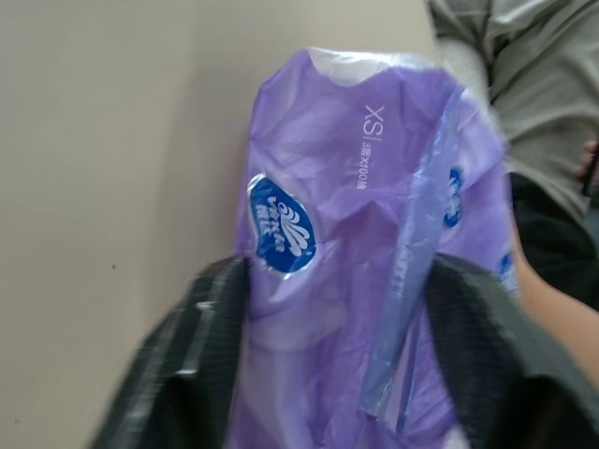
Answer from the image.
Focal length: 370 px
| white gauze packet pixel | White gauze packet not visible |
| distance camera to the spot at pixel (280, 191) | 110 millimetres |
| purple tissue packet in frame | Yes |
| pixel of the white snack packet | No white snack packet in this image |
